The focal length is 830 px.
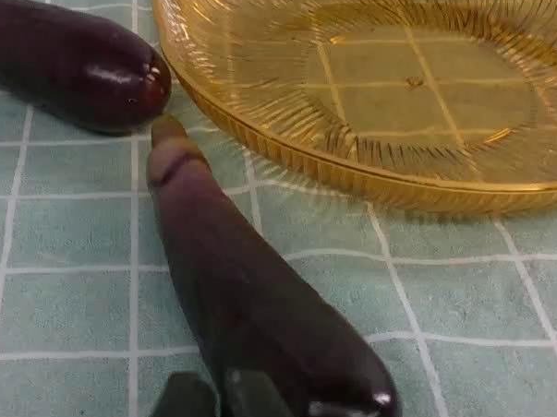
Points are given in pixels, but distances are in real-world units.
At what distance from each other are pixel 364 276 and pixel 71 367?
4.19 inches

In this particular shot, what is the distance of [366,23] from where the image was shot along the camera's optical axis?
0.432 m

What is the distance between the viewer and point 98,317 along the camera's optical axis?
275 mm

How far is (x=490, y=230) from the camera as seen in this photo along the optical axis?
0.322 m

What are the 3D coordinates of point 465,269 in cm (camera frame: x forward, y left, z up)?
(30.5, -6.6, -2.2)

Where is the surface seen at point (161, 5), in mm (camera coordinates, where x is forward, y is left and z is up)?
(377, 53, 92)

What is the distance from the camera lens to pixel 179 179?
0.292 metres

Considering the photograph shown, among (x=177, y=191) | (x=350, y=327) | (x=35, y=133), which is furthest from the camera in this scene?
(x=35, y=133)

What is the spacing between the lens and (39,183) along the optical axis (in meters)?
0.325

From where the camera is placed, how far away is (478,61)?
0.416 meters

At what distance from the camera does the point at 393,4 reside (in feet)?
1.460

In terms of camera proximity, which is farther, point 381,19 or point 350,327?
point 381,19

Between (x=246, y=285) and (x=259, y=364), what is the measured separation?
2.8 cm

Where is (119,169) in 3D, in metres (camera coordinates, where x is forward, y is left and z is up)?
(0.335, 0.065, 0.016)

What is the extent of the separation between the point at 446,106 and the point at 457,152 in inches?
1.38

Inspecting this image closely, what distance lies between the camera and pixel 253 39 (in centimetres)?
41.0

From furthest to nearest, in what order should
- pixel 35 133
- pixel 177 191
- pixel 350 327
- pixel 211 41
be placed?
pixel 211 41
pixel 35 133
pixel 177 191
pixel 350 327

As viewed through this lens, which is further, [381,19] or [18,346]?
[381,19]

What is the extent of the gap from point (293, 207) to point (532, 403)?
0.359ft

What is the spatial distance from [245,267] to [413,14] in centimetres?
23.7

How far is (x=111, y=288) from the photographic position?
0.938 ft

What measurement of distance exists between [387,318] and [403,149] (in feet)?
0.318

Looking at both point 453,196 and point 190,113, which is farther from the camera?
point 190,113
